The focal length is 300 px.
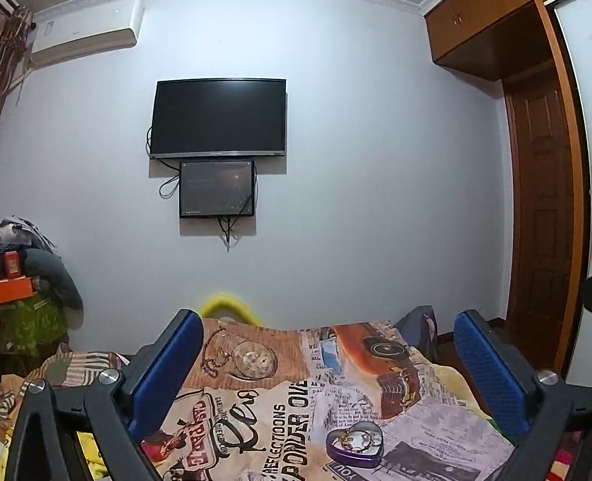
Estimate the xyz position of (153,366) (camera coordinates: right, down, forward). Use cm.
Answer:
(-4.7, 4.1, 8.5)

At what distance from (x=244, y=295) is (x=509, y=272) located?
1.97 metres

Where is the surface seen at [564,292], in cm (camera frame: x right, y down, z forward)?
(174.7, 37.9, 139.1)

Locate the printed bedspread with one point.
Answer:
(278, 422)

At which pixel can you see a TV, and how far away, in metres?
[219,119], 1.467 metres

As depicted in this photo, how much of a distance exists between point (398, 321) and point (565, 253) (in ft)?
4.05

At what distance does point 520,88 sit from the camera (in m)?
1.60

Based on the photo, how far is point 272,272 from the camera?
1663mm

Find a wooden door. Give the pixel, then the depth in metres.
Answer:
(545, 244), 1.568 metres

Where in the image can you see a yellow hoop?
[226,303]

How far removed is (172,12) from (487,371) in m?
2.17

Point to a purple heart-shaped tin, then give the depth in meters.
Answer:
(355, 443), 0.438 meters

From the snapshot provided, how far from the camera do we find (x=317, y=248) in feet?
5.58

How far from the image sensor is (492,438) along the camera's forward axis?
14.76 inches

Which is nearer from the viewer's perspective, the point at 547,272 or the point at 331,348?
the point at 331,348

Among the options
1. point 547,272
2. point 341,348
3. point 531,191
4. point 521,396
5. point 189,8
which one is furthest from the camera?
point 531,191

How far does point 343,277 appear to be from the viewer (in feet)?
5.72

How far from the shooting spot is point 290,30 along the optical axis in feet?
5.09

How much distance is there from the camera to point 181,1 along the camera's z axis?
1397mm

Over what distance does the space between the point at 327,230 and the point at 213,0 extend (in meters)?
1.66

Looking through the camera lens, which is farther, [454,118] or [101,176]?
[454,118]

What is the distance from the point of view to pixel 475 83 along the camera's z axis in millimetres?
1825
